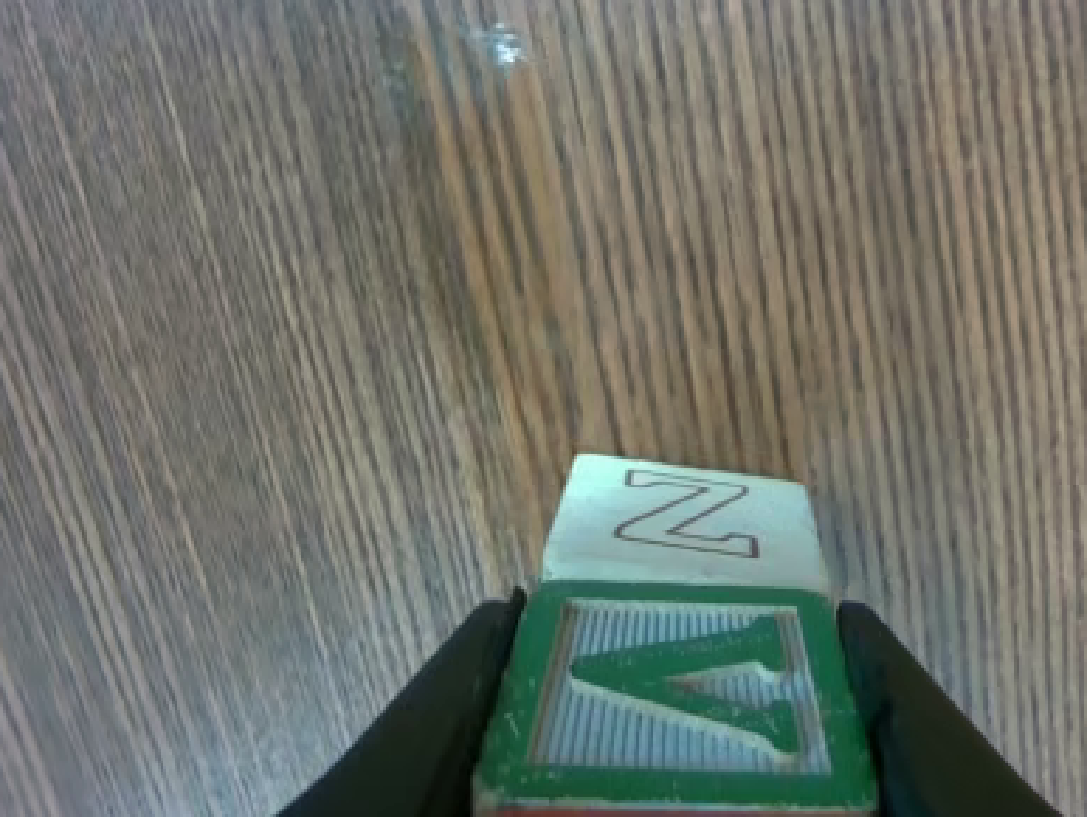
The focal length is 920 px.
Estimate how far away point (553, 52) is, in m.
0.111
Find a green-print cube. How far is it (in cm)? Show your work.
Pixel: (674, 705)
Edges: (499, 697), (849, 697)
Span in pixels = 849 − 499 = 350 px
Actual span ≈ 2.8 cm
Depth = focal length × actual span ÷ span in pixels = 920 × 2.8 ÷ 350 = 7.4 cm
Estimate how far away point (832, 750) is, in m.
0.069
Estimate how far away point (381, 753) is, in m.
0.063
